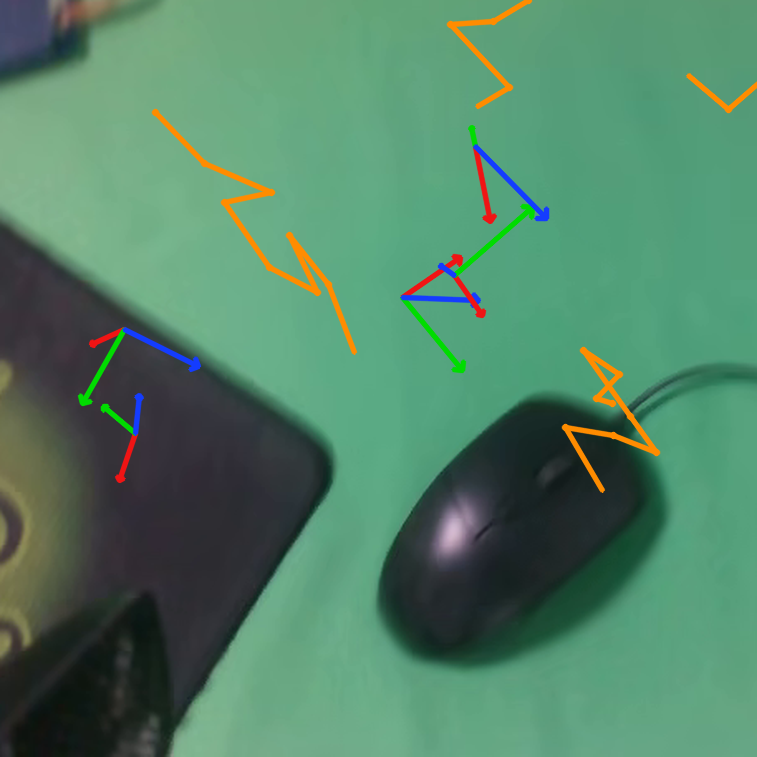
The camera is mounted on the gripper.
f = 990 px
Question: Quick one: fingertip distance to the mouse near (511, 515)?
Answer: Something like 22.8 cm.

